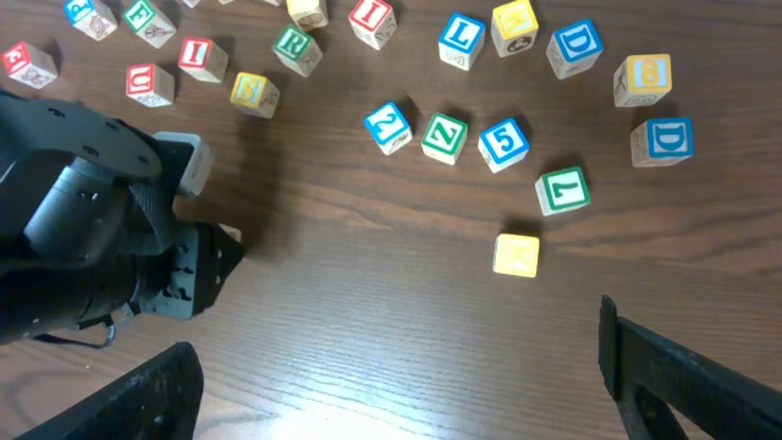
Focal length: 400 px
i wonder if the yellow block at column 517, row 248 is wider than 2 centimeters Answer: Yes
